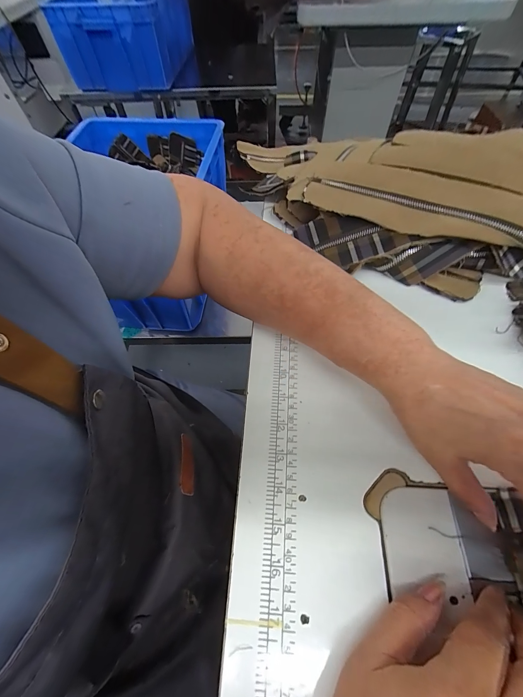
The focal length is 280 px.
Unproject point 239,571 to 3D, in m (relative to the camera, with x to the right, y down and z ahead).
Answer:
(-0.015, 0.156, 0.187)

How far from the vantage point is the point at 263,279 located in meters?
0.226

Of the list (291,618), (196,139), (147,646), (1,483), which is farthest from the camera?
(196,139)

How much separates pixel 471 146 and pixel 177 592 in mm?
540

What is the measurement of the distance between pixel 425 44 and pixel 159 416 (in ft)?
6.239

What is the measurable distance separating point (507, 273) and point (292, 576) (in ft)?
1.159

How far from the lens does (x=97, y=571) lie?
0.557 feet

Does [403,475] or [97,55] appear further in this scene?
[97,55]

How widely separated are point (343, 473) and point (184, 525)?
17.5cm

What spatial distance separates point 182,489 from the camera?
0.289 meters

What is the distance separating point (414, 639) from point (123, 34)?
139.4 centimetres

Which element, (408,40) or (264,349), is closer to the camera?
(264,349)

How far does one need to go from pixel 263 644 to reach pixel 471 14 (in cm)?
173.8

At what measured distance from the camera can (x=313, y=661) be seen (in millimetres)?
162

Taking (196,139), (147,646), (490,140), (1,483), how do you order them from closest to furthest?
(1,483) → (147,646) → (490,140) → (196,139)

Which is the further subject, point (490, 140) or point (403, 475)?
point (490, 140)

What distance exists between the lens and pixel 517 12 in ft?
5.426

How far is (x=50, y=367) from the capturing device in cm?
17.7

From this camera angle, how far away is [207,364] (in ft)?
3.378

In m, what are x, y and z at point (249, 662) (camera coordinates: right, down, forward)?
(-0.007, 0.192, 0.162)

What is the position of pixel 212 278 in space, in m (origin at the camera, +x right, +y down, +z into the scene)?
(-0.043, -0.060, 0.250)

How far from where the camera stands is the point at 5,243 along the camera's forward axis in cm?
15.1

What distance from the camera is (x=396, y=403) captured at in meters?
0.199
